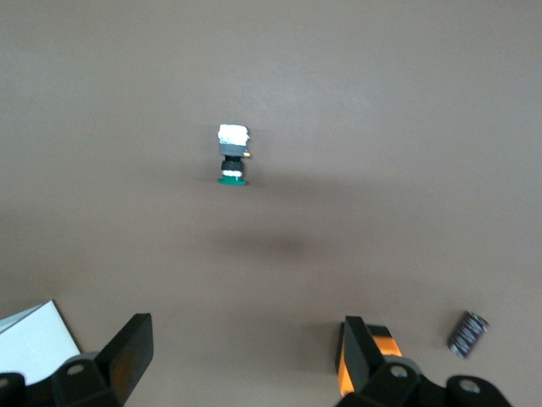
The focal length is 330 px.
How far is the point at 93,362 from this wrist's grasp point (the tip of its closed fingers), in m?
0.073

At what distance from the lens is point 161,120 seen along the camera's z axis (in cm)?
44.9

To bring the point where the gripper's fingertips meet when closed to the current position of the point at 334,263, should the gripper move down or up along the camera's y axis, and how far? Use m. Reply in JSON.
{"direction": "down", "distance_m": 0.026}

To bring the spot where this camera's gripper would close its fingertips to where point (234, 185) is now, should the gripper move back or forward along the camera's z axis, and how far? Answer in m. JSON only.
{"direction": "forward", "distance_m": 0.300}

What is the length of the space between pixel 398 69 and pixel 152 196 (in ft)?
1.236

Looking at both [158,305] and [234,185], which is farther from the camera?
[158,305]

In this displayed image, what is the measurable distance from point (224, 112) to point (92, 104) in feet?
0.603

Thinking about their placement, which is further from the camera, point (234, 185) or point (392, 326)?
point (392, 326)

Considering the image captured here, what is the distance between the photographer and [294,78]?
0.430m

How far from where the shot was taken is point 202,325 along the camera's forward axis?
1.676 feet

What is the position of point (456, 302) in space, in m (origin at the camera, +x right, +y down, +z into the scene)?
(0.272, 0.145, 0.484)

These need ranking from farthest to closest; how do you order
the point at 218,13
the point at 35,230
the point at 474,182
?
the point at 35,230 > the point at 474,182 > the point at 218,13

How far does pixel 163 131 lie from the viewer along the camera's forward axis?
45.2 cm

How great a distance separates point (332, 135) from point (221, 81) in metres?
0.165

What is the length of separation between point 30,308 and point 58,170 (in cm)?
23.1

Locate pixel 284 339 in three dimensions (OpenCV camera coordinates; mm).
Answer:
(17, 210, 510)

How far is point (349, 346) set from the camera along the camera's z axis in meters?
0.141

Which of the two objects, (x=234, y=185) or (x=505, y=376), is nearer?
(x=234, y=185)

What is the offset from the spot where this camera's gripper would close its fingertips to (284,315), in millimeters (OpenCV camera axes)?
(28, 109, 337)

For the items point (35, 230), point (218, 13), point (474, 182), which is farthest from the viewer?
point (35, 230)

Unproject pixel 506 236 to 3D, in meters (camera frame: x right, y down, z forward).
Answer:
(0.332, 0.046, 0.461)

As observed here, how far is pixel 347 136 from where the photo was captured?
0.443 m

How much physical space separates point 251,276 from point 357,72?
0.321m

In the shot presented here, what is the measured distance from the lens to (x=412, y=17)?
1.341 ft

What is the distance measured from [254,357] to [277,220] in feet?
0.745

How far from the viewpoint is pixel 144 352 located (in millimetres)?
143

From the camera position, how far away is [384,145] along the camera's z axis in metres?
0.442
